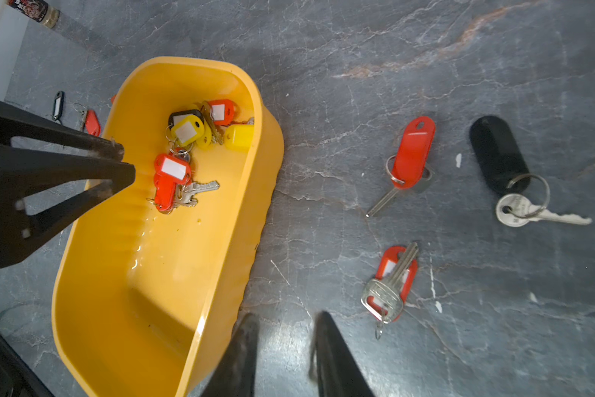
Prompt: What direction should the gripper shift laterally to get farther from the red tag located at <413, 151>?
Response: left

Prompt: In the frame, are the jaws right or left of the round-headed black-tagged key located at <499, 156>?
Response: left

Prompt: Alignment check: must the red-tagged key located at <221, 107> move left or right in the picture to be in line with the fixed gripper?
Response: right

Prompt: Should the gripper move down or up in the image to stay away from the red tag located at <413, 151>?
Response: down

